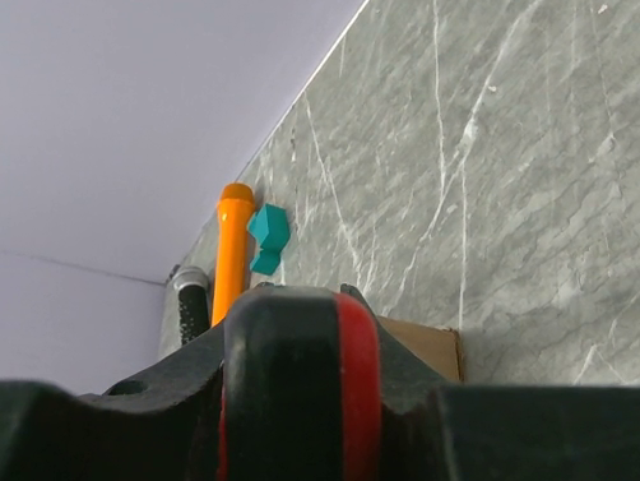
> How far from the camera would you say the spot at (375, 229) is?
approximately 40.8 cm
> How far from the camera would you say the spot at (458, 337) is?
approximately 29.8 cm
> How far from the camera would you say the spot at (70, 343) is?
approximately 88.1 cm
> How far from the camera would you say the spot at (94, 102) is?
approximately 67.1 cm
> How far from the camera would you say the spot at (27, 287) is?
approximately 89.4 cm
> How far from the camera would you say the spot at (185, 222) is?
approximately 89.6 cm
